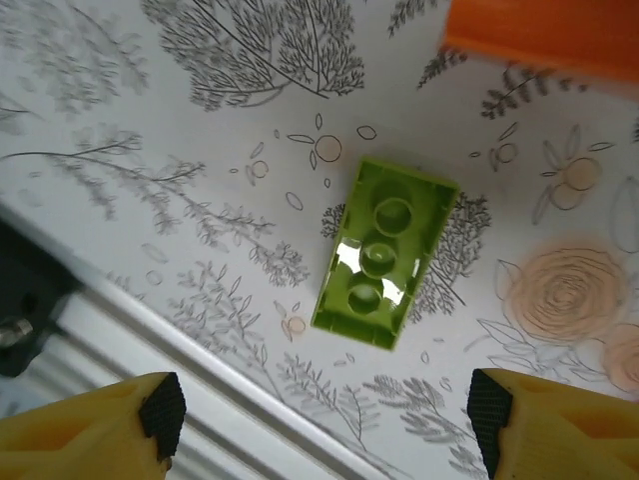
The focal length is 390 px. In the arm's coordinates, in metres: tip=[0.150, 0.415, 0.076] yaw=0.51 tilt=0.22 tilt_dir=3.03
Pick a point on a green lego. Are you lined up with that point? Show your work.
Green lego: at (397, 207)
Spot straight below the gripper: (349, 296)
Gap right in the picture ≈ 0.015 m
Gap up in the picture ≈ 0.034 m
Picture right, in the arm's axes = (cos(yaw), sin(yaw)) = (cos(0.51), sin(0.51)) = (0.873, 0.488)
Picture up, in the arm's axes = (-sin(yaw), cos(yaw)) = (-0.488, 0.873)
Move = gap right × picture right + gap up × picture up = 0.015 × (0.873, 0.488) + 0.034 × (-0.488, 0.873) = (-0.003, 0.037) m
Target = tip + move = (0.150, 0.415) + (-0.003, 0.037) = (0.147, 0.452) m
Length of the move = √((-0.003)² + 0.037²) = 0.037 m
Lined up (within 0.02 m)? 0.037 ≥ 0.02, so no
